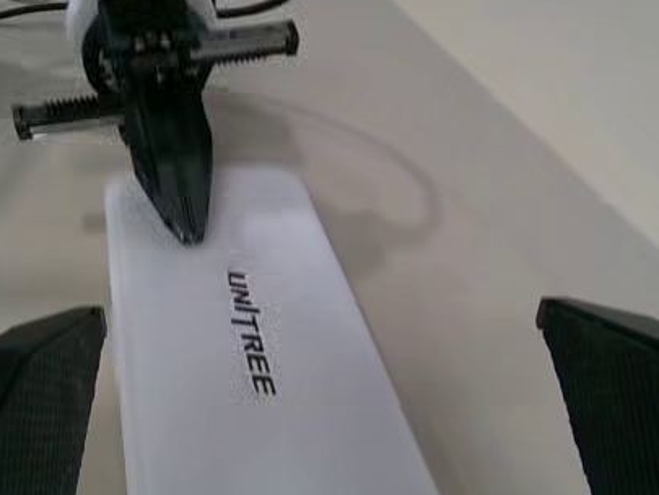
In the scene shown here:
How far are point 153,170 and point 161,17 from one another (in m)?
0.06

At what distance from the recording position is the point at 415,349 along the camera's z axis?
254 millimetres

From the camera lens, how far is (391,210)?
1.088 feet

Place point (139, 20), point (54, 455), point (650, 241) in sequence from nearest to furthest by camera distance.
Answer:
point (54, 455)
point (139, 20)
point (650, 241)

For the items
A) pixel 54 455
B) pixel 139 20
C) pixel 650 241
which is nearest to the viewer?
pixel 54 455

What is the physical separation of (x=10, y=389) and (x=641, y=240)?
0.34m

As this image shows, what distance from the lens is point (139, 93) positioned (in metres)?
0.26

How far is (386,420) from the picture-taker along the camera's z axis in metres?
0.21

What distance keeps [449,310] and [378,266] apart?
0.04 meters

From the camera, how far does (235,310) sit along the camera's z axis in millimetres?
236

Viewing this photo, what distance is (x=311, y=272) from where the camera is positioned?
26.0 cm

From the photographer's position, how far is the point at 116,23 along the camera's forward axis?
0.25m

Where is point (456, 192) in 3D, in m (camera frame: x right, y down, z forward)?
(0.067, -0.029, 0.354)

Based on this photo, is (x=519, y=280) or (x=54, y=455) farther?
(x=519, y=280)

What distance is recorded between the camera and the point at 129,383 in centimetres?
20.7

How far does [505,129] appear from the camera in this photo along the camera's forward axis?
16.67 inches

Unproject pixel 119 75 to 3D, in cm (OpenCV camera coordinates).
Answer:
(-8.4, -6.9, 25.3)

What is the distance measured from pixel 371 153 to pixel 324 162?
0.03m

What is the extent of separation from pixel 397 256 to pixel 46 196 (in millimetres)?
172

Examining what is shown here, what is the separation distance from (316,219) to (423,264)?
5.4cm

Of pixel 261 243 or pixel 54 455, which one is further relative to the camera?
pixel 261 243

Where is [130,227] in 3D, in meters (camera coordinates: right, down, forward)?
(-0.084, -0.009, 0.267)

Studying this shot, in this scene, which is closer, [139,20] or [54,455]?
[54,455]
